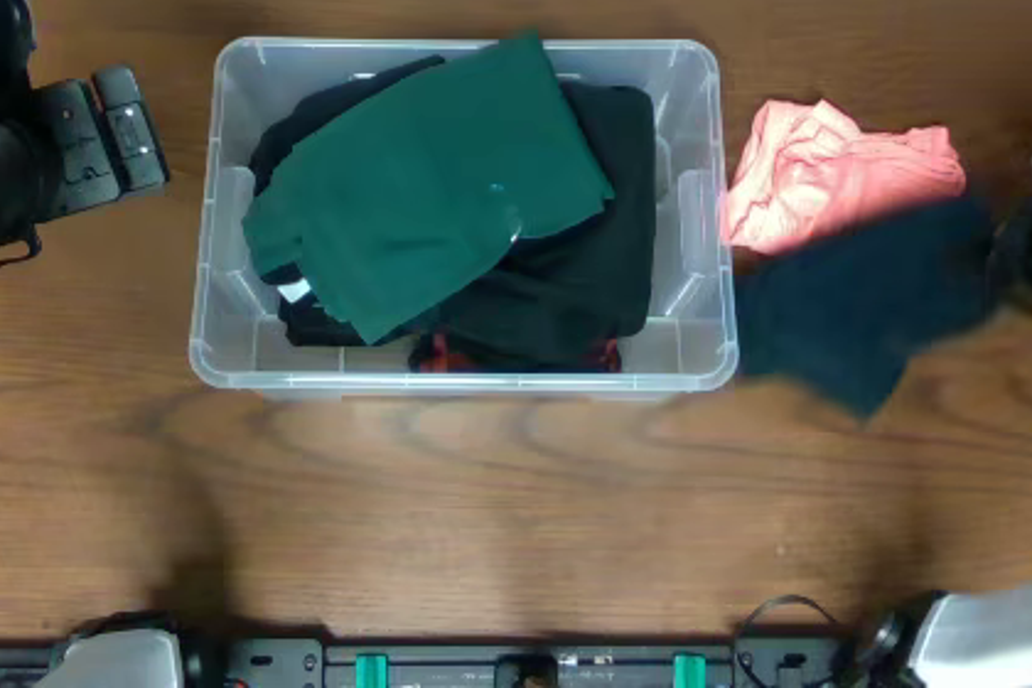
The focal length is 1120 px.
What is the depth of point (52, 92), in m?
0.566
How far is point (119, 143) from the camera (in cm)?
59.2
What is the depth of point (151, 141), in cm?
59.2
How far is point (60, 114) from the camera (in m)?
0.568
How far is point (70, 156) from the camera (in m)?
0.573
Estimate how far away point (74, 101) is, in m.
0.567
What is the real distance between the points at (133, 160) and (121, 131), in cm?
1.7
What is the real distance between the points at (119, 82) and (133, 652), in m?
0.325
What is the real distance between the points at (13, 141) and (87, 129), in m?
0.055
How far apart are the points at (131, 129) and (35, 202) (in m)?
0.073
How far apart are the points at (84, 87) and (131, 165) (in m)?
0.050
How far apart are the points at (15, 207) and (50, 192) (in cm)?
4.6
